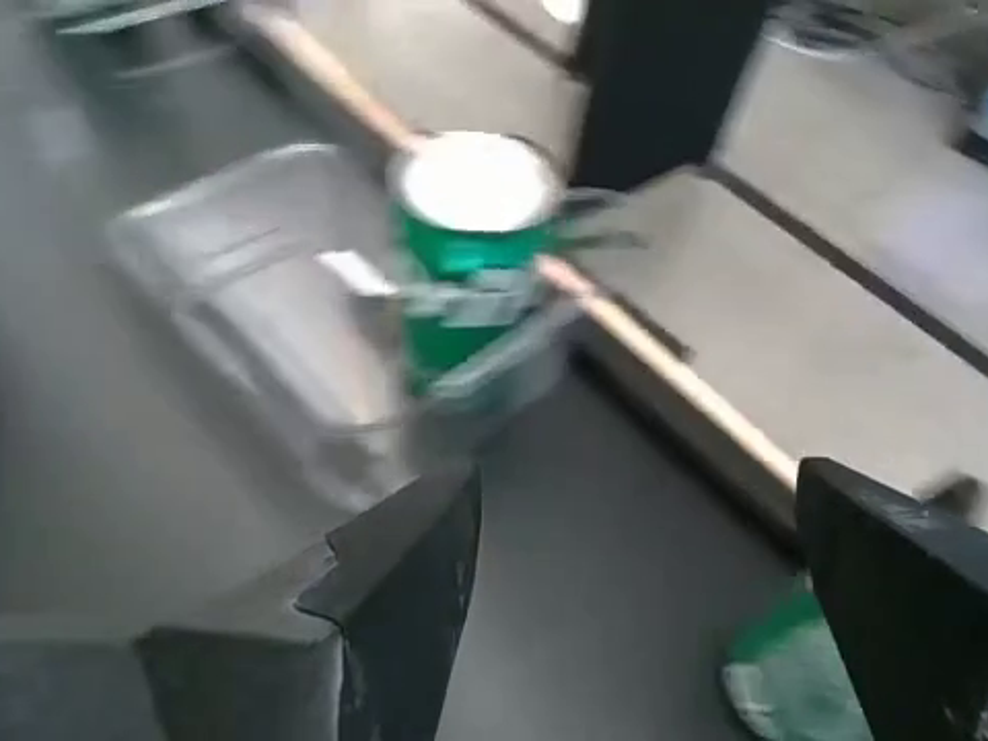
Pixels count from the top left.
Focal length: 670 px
What 3D move, in the hand's own frame, puts the fingertips on the green can seen at (x=474, y=254)? 4.8 cm left, 1.0 cm up, 15.3 cm forward
